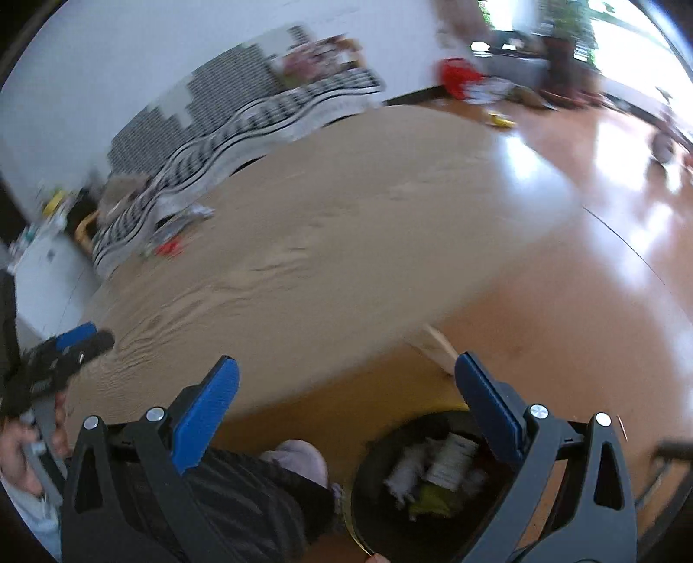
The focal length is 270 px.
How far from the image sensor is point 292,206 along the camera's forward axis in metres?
0.350

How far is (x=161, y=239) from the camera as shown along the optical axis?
1.537ft

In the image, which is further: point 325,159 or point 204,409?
point 325,159

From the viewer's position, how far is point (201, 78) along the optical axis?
1.012 meters

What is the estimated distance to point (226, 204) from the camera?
1.479 feet

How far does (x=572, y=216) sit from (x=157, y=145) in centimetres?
178.4

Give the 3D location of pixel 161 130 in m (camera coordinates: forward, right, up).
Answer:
(1.075, -1.088, 0.896)

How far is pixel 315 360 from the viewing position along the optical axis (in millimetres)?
199

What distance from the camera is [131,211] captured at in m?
0.895

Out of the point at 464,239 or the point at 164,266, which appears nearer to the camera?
the point at 464,239

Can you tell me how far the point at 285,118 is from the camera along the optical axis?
0.885 m

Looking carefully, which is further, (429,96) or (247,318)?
(429,96)

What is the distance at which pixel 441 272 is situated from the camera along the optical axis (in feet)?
0.682

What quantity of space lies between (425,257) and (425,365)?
0.479 metres

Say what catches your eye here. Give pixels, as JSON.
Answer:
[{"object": "black trash bin", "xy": [368, 511]}]

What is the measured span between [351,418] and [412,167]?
0.571m

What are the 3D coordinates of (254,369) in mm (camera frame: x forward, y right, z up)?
(212, -81, -74)

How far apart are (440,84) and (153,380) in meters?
2.457
